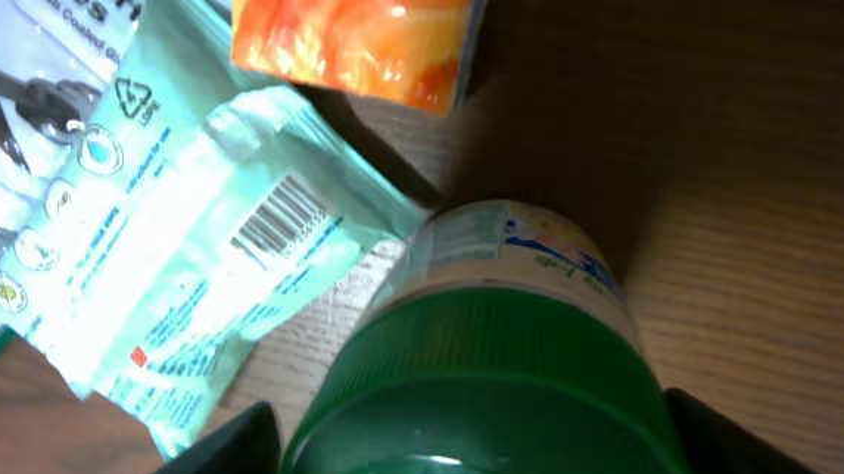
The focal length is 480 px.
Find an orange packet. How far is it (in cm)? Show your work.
Position in the image: (385, 49)
Opposite edges: (231, 57), (470, 57)
Apparent size = 470 - 231 = 239 px
True size ≈ 5.2 cm
Depth = focal length · true size / apparent size = 480 · 5.2 / 239 = 10.4 cm
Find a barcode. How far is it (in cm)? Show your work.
Position in the image: (287, 218)
Opposite edges: (252, 257), (310, 191)
Apparent size = √((310 - 252)² + (257 - 191)²) = 88 px
True size ≈ 2.3 cm
Depth = focal length · true size / apparent size = 480 · 2.3 / 88 = 12.5 cm
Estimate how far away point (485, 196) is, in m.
0.138
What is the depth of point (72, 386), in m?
0.153
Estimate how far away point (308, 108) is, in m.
0.123
